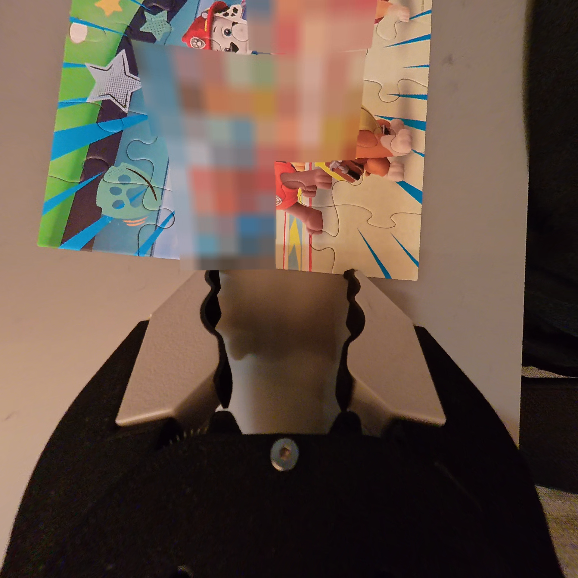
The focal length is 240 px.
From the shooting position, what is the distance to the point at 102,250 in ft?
0.480

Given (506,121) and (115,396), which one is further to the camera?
(506,121)

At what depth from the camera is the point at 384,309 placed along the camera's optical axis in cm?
9.7

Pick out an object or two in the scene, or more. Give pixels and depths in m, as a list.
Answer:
- grey table (62, 312): 0.143 m
- assembled cartoon jigsaw puzzle (375, 219): 0.159 m

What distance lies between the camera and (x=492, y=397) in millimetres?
158

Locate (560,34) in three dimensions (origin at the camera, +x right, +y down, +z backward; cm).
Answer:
(18.5, -17.3, -16.5)

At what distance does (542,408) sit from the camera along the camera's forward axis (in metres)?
0.196

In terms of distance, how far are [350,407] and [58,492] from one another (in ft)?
0.231

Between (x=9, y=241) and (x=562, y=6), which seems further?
(x=562, y=6)

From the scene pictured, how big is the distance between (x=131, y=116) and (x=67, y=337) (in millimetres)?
140

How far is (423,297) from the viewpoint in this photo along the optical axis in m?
0.159

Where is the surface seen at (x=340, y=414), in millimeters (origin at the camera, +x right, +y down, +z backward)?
(13, 31, -60)

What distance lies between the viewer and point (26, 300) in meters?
0.141

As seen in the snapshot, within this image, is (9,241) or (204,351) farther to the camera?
(9,241)

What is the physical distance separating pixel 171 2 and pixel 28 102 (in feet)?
0.360

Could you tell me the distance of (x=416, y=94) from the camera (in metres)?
0.166

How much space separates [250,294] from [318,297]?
0.043 m

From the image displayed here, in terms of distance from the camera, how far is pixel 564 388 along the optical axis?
0.198 m
